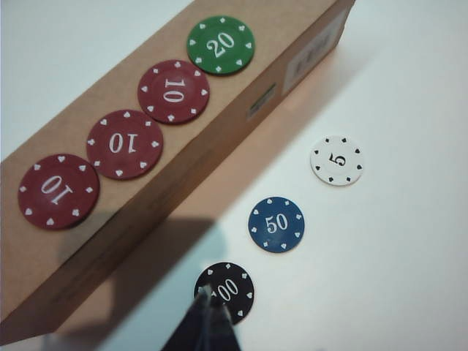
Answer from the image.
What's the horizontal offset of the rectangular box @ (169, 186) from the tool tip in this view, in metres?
left 0.033

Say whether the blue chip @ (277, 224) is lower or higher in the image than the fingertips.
higher

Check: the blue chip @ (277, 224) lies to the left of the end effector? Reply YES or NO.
NO

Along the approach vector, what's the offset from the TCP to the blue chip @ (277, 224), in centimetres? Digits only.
11.8

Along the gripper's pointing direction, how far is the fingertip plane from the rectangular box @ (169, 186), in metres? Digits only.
0.101

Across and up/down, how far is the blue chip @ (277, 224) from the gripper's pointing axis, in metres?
right 0.034; down 0.060

